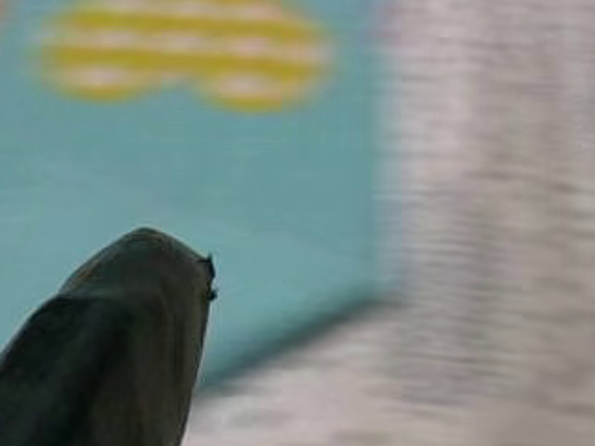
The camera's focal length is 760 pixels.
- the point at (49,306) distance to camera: 7.8 cm
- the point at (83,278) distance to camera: 8.9 cm
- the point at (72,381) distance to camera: 6.8 cm
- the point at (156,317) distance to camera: 8.3 cm
